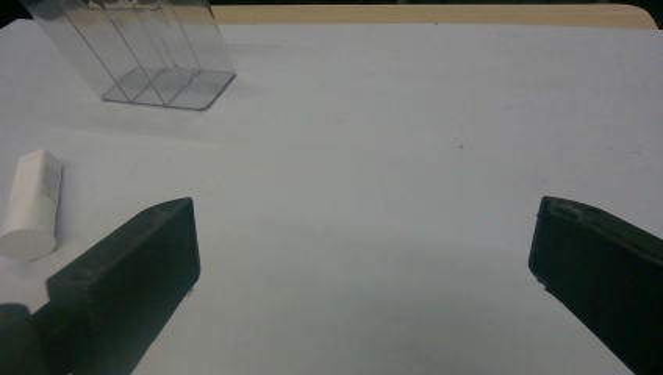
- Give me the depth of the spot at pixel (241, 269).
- 0.188 m
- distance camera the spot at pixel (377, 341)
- 0.154 m
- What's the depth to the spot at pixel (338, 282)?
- 0.175 m
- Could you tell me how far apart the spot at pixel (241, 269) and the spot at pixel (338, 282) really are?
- 0.055 m
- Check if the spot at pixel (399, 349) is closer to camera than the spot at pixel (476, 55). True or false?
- true
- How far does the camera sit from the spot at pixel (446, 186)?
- 0.204 m
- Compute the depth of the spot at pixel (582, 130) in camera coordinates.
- 0.217 m
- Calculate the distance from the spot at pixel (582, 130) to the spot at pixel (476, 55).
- 0.111 m
